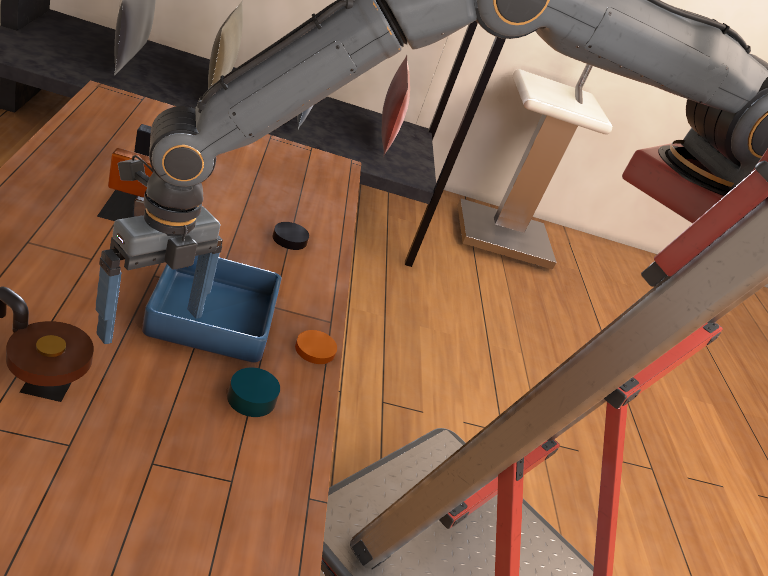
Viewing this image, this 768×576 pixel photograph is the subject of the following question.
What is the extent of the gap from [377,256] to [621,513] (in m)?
1.279

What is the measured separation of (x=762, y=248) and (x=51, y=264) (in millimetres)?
996

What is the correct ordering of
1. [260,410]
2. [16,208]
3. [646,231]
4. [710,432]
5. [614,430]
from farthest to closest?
[646,231]
[710,432]
[614,430]
[16,208]
[260,410]

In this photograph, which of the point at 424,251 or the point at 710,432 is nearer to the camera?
the point at 710,432

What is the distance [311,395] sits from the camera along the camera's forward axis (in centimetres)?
108.4

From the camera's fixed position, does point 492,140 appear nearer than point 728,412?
No

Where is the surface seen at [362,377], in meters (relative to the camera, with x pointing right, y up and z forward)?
(-0.066, -0.277, 2.255)

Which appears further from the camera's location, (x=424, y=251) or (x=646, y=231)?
(x=646, y=231)

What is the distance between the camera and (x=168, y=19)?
3.082 m

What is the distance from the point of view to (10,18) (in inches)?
103.99

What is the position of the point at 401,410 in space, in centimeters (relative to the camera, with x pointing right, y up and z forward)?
(5.3, -36.8, 219.2)

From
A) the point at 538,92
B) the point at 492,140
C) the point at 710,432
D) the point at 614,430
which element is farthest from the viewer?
the point at 492,140

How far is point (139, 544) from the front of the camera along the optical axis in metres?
0.813

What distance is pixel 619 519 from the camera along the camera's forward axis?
6.938ft

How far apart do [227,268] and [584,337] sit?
195.9cm

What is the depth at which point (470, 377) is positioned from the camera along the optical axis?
2424 millimetres

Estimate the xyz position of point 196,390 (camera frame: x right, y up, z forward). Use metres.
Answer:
(-0.262, -0.143, 1.021)

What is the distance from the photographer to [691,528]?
7.151ft

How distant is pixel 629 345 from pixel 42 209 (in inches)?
38.07

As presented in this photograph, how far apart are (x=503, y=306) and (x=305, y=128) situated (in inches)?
40.36

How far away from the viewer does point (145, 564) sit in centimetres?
79.7

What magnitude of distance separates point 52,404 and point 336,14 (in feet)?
1.947

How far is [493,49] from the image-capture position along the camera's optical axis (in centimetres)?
237.2
